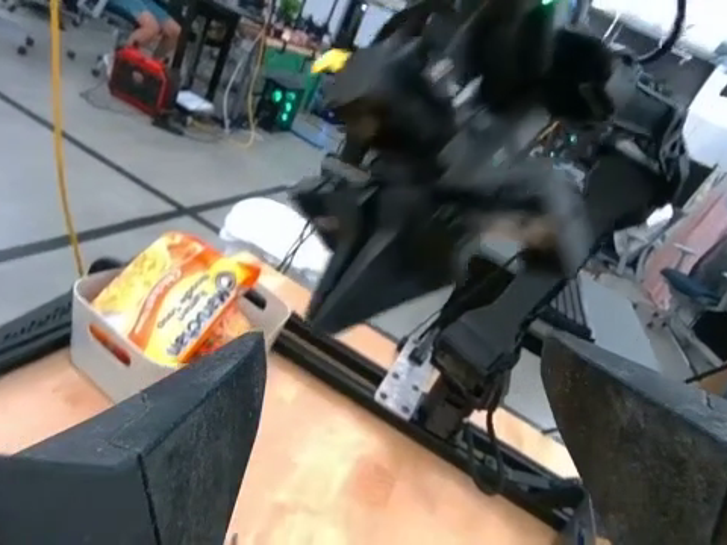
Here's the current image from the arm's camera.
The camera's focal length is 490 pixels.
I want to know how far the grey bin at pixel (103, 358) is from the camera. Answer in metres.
0.428
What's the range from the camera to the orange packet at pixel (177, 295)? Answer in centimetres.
45.0
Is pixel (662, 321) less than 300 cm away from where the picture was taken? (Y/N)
N
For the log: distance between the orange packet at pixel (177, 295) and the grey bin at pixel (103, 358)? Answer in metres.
0.082
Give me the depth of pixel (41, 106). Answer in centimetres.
303.9
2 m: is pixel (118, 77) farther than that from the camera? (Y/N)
Y
